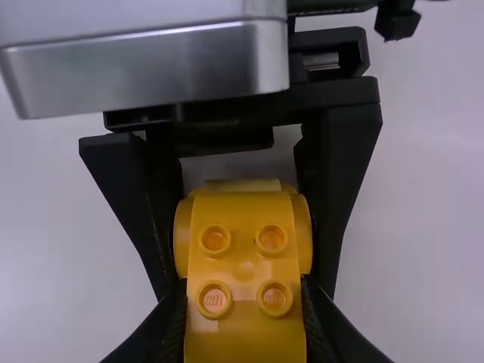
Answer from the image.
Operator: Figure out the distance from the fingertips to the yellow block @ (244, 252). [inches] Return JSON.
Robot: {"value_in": 0.7}
